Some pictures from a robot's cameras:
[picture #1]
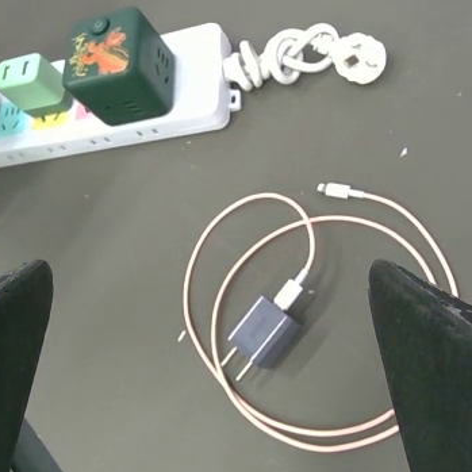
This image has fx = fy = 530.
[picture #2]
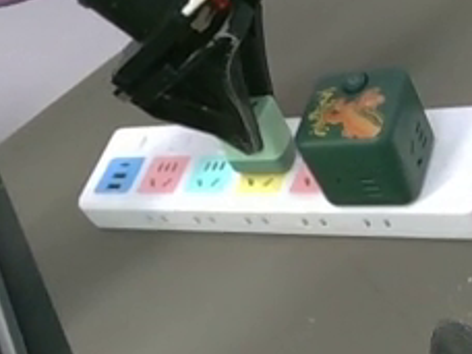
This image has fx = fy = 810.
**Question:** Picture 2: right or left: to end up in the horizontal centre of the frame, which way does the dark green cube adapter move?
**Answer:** left

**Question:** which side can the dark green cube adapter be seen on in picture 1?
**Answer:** left

